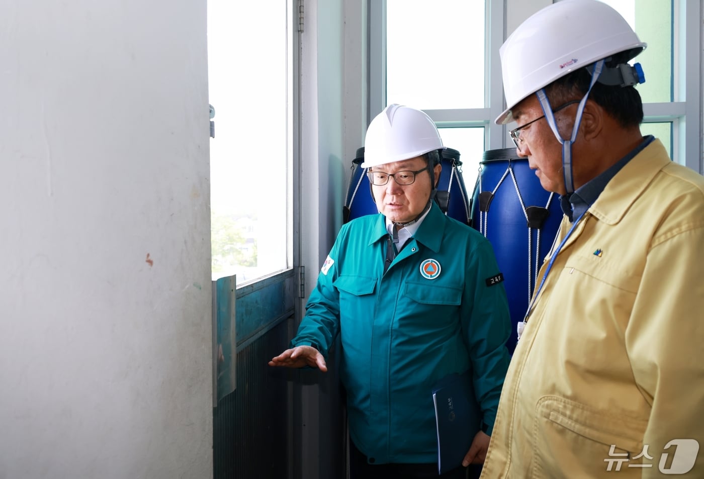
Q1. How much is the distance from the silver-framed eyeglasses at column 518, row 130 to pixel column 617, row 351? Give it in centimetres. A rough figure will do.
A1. 48

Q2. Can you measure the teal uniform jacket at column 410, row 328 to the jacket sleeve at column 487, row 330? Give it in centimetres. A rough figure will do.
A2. 20

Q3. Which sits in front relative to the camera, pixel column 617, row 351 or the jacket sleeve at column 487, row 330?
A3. pixel column 617, row 351

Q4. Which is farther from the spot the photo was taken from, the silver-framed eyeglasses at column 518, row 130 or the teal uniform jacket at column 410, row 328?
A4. teal uniform jacket

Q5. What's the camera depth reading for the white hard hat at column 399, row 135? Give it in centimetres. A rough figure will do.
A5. 148

